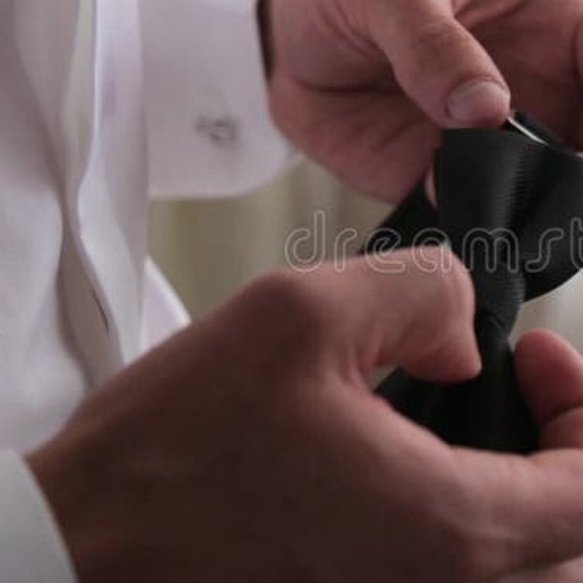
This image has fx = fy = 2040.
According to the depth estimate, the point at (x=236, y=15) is 80 cm from the camera.
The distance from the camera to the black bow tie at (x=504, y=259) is 64 cm.
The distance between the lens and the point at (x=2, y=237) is 66 cm.
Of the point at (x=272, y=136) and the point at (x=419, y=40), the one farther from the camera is the point at (x=272, y=136).
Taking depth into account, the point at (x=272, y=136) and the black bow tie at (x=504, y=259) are 22 cm apart.
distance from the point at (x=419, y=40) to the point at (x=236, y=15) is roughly 14 cm
